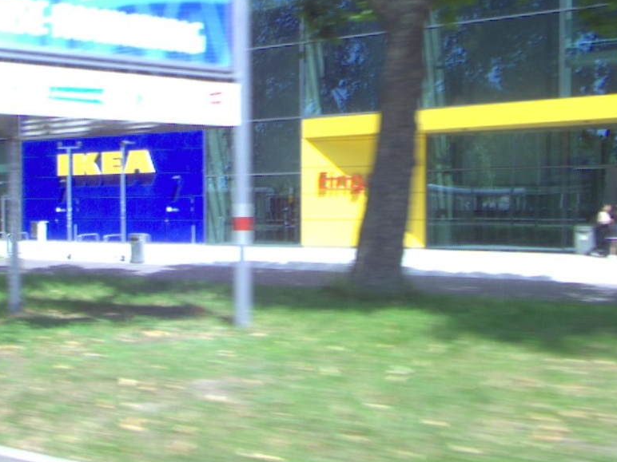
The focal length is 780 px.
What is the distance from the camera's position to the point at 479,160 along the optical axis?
31.1 metres

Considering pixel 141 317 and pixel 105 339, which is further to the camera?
pixel 141 317

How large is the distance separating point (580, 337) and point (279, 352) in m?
3.48

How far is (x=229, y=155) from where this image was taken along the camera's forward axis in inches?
2235

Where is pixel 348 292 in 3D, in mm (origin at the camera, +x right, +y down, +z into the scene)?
(557, 878, 12025)

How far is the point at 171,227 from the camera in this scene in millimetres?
35279

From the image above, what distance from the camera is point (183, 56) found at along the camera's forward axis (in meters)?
8.34

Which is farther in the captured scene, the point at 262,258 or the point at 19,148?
the point at 262,258

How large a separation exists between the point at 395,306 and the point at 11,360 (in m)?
6.30

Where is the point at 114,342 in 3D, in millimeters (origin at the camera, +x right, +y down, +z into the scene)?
(-1929, 1080, 7654)

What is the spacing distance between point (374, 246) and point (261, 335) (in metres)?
3.96

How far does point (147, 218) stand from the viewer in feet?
117

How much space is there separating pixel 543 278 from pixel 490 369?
15848 millimetres

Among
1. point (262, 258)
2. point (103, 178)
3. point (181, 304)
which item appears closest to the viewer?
point (181, 304)

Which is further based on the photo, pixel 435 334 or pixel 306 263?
pixel 306 263

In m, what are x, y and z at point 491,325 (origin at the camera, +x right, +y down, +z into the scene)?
(2.05, 1.04, 9.57)

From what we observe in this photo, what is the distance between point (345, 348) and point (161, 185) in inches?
1133

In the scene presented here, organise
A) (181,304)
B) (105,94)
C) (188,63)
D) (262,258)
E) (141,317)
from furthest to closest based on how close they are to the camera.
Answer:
(262,258) → (181,304) → (141,317) → (188,63) → (105,94)

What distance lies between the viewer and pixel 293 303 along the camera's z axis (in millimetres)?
11550

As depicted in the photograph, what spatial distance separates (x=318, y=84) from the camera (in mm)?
53415

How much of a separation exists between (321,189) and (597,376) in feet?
85.0

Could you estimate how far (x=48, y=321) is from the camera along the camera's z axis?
9008 millimetres

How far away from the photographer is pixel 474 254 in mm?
29645
